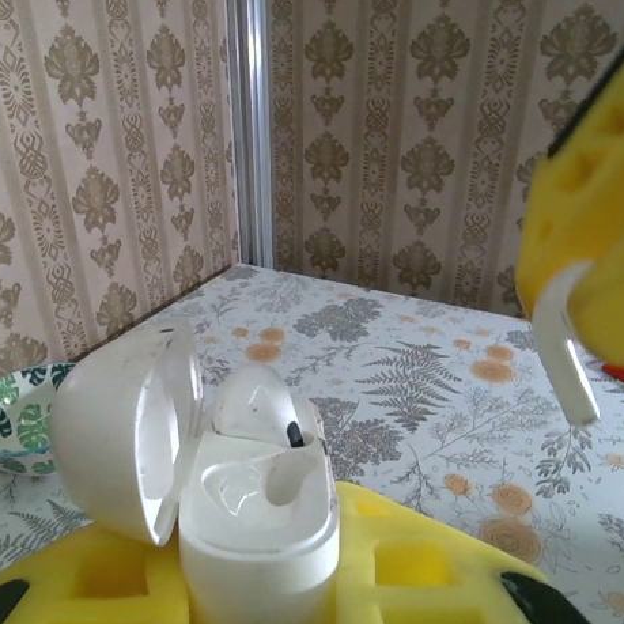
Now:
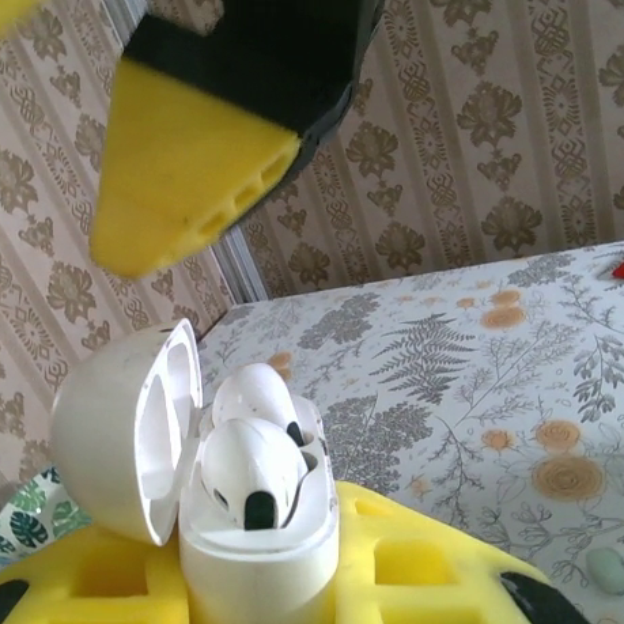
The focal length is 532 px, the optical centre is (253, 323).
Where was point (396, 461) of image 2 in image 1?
[360, 473]
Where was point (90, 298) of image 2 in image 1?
[112, 213]
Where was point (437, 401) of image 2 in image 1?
[412, 429]
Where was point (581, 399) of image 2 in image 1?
[541, 473]
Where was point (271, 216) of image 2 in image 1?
[305, 192]
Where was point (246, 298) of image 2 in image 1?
[253, 260]
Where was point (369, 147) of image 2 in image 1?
[424, 162]
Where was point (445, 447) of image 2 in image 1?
[408, 476]
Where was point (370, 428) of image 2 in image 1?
[344, 433]
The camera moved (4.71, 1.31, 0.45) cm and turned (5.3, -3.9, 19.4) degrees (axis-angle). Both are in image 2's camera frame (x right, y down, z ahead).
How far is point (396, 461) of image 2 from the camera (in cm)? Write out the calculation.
Match in image 1: (360, 473)
Lens distortion: small
With the camera's turn undone = (360, 473) rotated by (-5.3, 3.9, -19.4) degrees = (456, 477)
Disparity in x = 456 - 396 = 60 px
Pixels from centre = 456 - 253 = 203 px
Depth = (focal length * move right - pixels from centre * move ahead) / disparity = (532 * 4.71 - 203 * 0.45) / 60 = (2505.72 - 91.35) / 60 = 2414.37 / 60 = 40.2 cm
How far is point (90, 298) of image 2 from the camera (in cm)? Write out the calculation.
Match in image 1: (112, 213)
Lens distortion: small
With the camera's turn undone = (112, 213) rotated by (-5.3, 3.9, -19.4) degrees = (131, 309)
Disparity in x = 131 - 90 = 41 px
Pixels from centre = 131 - 253 = -122 px
Depth = (focal length * move right - pixels from centre * move ahead) / disparity = (532 * 4.71 - (-122) * 0.45) / 41 = (2505.72 - (-54.9)) / 41 = 2560.62 / 41 = 62.5 cm
